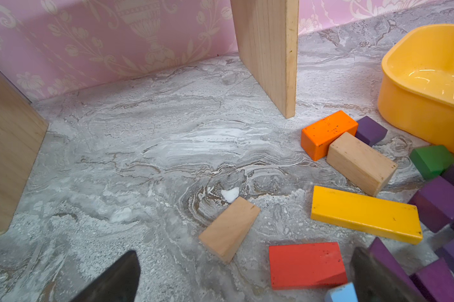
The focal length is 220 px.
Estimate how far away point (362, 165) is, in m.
0.214
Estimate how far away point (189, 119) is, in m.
0.342
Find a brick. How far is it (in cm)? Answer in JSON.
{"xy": [441, 201], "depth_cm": 18.3}
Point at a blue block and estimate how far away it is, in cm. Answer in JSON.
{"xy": [340, 297], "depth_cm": 15.0}
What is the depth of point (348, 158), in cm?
22.2
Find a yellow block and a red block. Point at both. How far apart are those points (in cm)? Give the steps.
Yellow block: pixel (379, 217), depth ≈ 19.5 cm
Red block: pixel (304, 265), depth ≈ 17.8 cm
Difference across the image ≈ 7.9 cm
Depth difference = 19.5 − 17.8 = 1.7 cm
Distance = √(difference across the image² + depth difference²) = √(7.9² + 1.7²) = 8.1 cm
